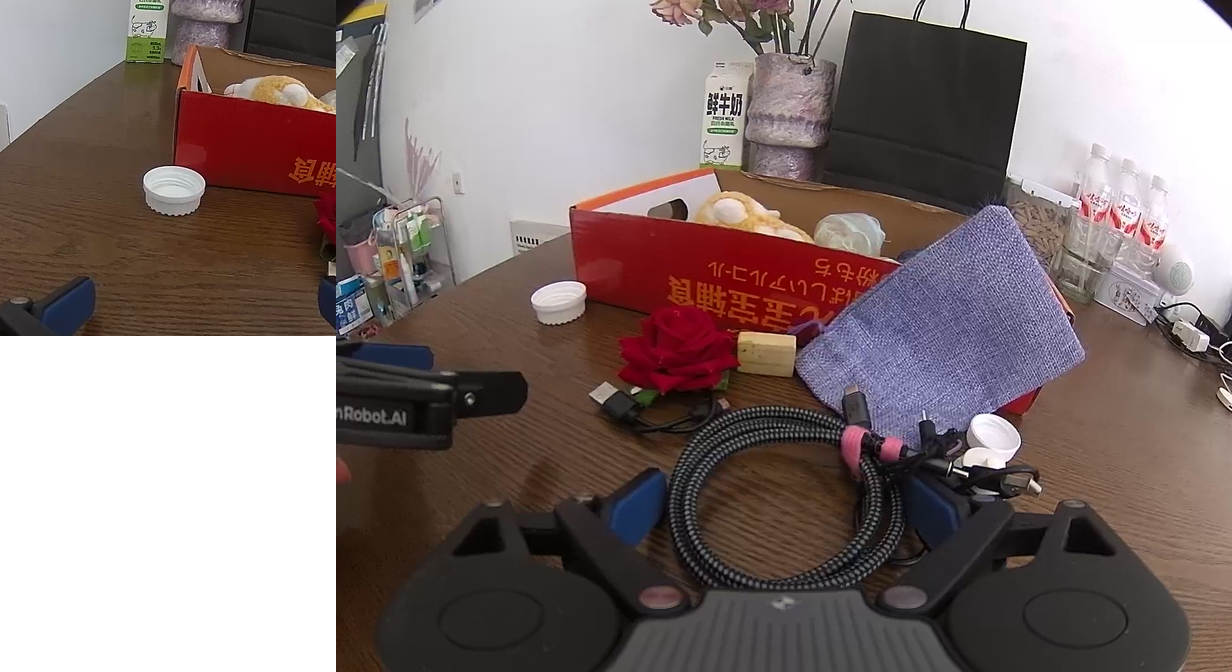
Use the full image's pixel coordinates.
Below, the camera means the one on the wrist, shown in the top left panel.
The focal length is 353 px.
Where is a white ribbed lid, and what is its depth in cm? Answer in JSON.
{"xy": [174, 189], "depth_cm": 23.1}
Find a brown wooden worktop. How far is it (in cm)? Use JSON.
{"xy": [164, 281], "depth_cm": 18.3}
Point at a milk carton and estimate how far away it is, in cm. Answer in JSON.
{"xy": [148, 5], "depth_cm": 57.6}
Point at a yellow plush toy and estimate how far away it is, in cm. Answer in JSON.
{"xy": [280, 92], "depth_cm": 29.5}
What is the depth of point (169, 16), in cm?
61.2
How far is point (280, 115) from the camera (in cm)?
23.4
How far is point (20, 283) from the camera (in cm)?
16.4
